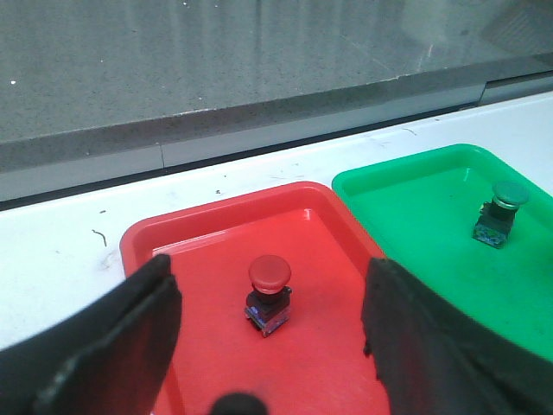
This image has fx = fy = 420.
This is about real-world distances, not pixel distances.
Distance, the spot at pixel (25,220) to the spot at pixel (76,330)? 529mm.
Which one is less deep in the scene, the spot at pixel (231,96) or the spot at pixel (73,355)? The spot at pixel (73,355).
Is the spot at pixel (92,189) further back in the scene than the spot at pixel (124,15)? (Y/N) N.
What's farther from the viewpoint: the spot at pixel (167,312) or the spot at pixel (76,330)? The spot at pixel (167,312).
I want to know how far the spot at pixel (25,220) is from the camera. 526mm.
